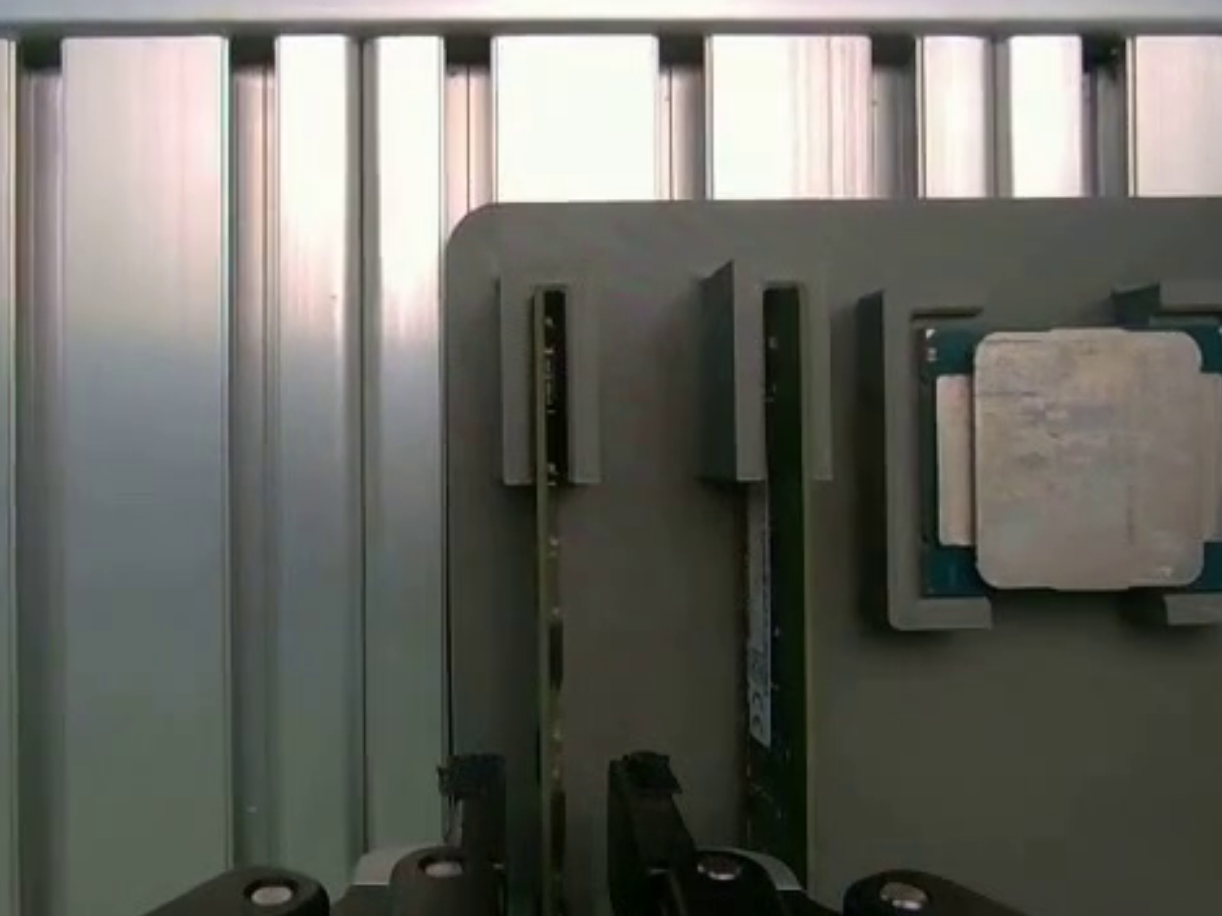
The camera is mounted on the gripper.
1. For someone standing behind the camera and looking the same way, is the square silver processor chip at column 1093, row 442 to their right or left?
right
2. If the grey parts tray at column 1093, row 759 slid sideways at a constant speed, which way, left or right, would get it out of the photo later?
left
